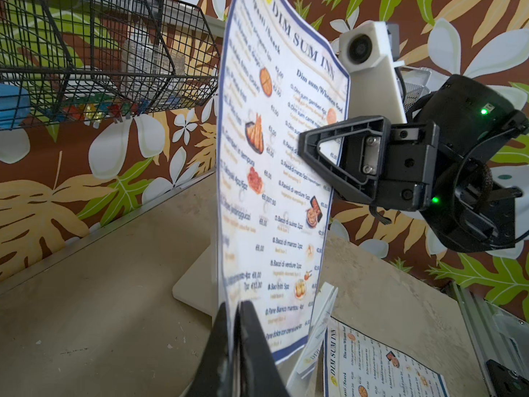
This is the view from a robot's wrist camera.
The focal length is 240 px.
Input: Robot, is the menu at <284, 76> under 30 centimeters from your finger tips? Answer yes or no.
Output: yes
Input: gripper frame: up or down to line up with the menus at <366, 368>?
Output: down
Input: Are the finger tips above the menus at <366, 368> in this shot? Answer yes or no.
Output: yes
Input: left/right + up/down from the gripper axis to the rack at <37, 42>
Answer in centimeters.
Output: left: 23.8; up: 9.1
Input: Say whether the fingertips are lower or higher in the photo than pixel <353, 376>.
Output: higher
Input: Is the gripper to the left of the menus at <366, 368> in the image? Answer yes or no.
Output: yes
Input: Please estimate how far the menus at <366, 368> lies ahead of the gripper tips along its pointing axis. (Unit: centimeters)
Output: 15.7
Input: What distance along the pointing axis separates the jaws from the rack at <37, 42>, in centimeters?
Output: 26.3
